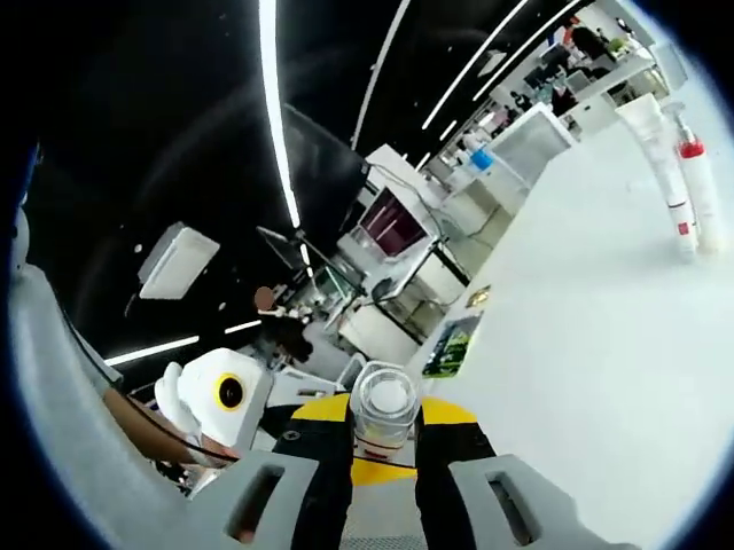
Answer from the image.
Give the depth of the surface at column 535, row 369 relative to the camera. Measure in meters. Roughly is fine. 0.25
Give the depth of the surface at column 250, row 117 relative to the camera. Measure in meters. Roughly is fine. 1.66
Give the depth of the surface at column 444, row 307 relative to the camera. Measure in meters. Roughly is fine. 2.16
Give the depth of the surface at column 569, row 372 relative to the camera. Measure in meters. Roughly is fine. 0.20
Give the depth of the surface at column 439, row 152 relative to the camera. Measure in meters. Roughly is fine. 5.14
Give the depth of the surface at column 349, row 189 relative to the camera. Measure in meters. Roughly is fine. 0.75
